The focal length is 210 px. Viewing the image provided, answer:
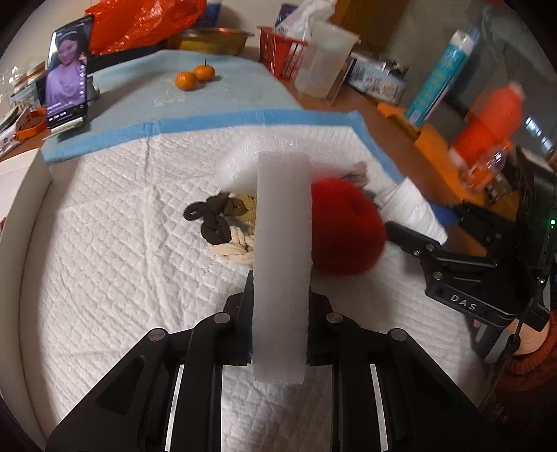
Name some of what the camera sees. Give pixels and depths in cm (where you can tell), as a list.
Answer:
- red basket (278, 52): 30.8 cm
- stand (93, 92)
- white foam strip (282, 243): 7.1 cm
- red plush ball (344, 226): 12.6 cm

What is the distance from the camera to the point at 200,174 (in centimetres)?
17.3

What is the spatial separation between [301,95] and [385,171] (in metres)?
0.198

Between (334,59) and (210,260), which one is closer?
(210,260)

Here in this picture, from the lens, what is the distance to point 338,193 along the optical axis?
135 millimetres

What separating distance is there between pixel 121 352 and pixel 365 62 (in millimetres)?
701

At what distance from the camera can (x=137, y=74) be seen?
0.266 meters

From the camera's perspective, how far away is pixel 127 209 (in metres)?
0.137

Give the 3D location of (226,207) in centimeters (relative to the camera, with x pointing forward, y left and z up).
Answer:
(13.8, 3.3, 1.3)

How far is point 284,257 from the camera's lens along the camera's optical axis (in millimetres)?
70

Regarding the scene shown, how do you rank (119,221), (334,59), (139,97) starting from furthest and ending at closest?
(334,59), (139,97), (119,221)

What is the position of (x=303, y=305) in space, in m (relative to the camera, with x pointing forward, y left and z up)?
(0.070, -0.009, -0.027)

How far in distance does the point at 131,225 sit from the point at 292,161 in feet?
0.420

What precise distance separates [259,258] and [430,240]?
14.0cm

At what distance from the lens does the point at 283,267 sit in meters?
0.070

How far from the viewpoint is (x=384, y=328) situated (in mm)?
139

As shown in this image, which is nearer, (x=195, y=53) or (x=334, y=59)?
(x=334, y=59)

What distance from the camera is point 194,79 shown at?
244mm
